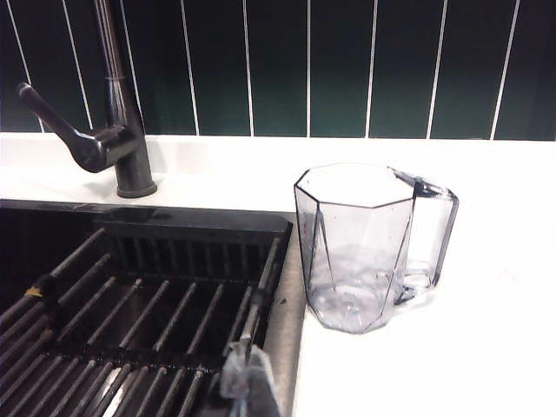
Query: Depth estimate for the mug at pixel column 356, row 248, please.
1. 96.1 cm 2. 23.9 cm 3. 192.6 cm 4. 47.9 cm
Result: 2
Query: depth from camera for the spot at pixel column 335, row 220
1. 12.9 cm 2. 42.1 cm 3. 76.1 cm 4. 23.3 cm
Result: 4
Query: How far is the spot at pixel column 195, row 14 located from the mug at pixel column 356, row 248?
1. 39.0 cm 2. 23.5 cm
Result: 1
Query: Identify the one closer to the camera: the spot at pixel column 499, row 196 or the spot at pixel column 350, row 174.
1. the spot at pixel column 499, row 196 2. the spot at pixel column 350, row 174
Result: 2
Query: How much more distant than the spot at pixel column 115, row 341 is the spot at pixel column 195, row 14?
1. 20.0 cm 2. 31.3 cm 3. 12.8 cm 4. 8.2 cm
Result: 3
Query: Give an estimate of the distance between the spot at pixel column 350, row 174 and the spot at pixel column 282, row 40.
1. 17.2 cm 2. 10.7 cm 3. 44.6 cm 4. 27.7 cm
Result: 4
Query: Ranking the spot at pixel column 161, row 167 and the spot at pixel column 282, row 40 by distance from the camera, which comes out farther?
1. the spot at pixel column 161, row 167 2. the spot at pixel column 282, row 40
Result: 1
